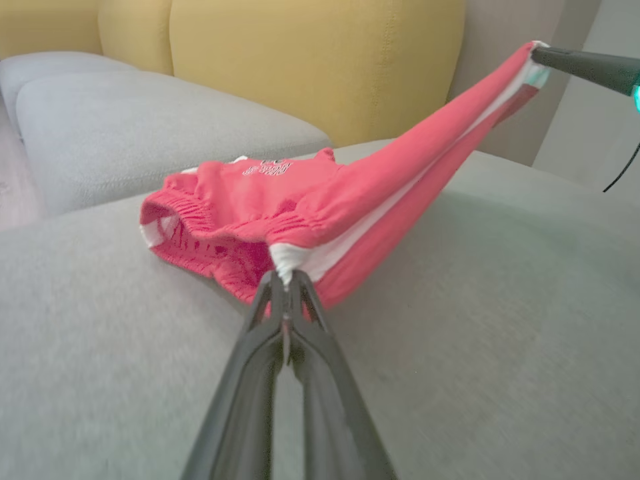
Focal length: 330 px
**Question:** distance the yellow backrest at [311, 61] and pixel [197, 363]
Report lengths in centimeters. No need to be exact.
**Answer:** They're about 81cm apart.

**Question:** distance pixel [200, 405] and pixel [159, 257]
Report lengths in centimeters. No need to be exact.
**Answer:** They're about 12cm apart.

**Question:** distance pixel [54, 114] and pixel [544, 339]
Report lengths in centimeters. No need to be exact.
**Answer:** They're about 93cm apart.

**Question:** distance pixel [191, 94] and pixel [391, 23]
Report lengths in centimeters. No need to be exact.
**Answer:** They're about 52cm apart.

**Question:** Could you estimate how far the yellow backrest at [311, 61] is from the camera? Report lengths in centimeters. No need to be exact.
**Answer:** 80cm from the camera.

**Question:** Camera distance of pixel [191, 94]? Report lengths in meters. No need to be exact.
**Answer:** Its depth is about 0.86m.

